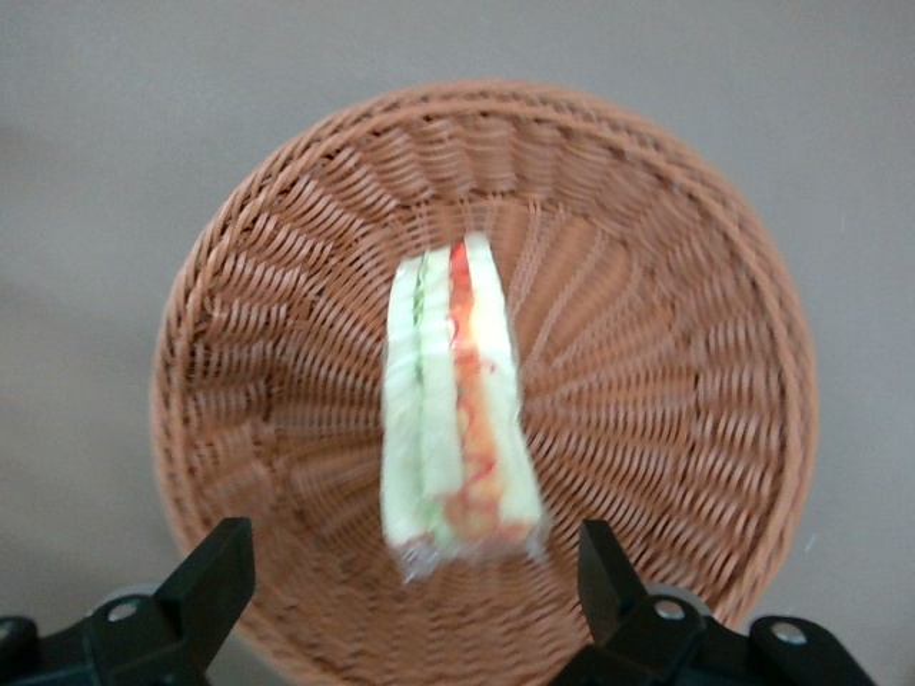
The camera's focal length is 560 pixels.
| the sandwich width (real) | 5.0 cm |
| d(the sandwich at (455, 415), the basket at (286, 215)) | 13.0 cm |
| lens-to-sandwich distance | 18.7 cm |
